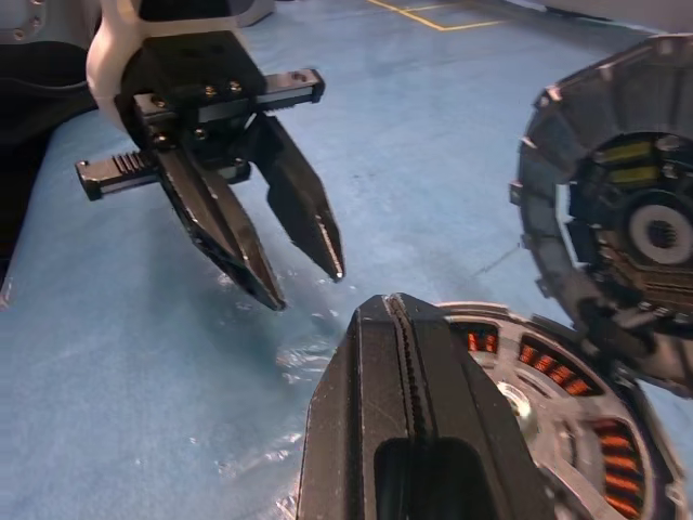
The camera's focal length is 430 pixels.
Question: Looking at this photo, what's the depth of point 650,65? Tell me briefly.
Answer: About 9.3 centimeters from the camera.

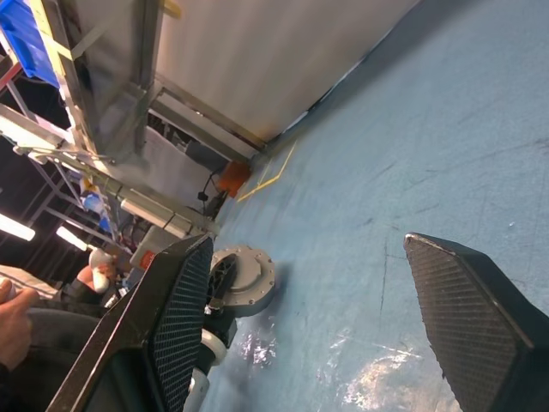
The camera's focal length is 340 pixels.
Question: Looking at this photo, what's the depth of point 27,49? Tell me briefly.
Answer: About 65.3 centimeters from the camera.

